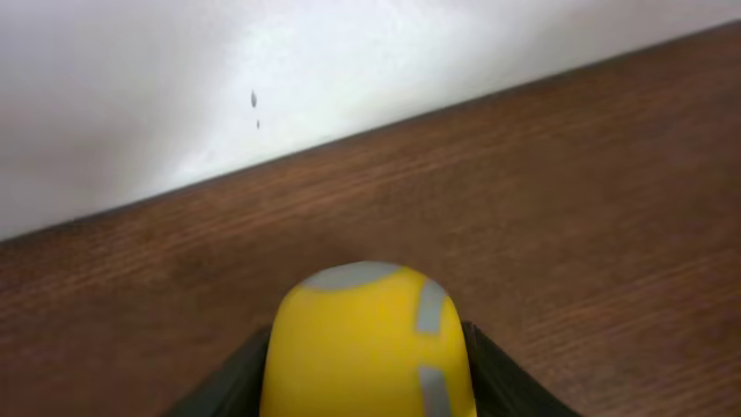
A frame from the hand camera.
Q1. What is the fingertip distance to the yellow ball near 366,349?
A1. 2.3 cm.

